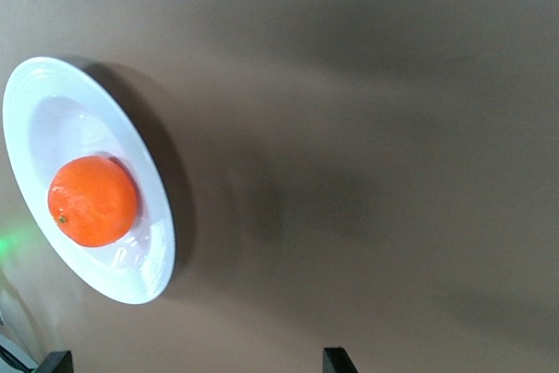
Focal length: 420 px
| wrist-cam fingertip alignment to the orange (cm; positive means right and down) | -9.0, -4.5 |
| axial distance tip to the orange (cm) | 16.3 |
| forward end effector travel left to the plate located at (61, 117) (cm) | 21.1 |
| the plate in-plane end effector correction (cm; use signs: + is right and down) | -12.9, -10.7 |
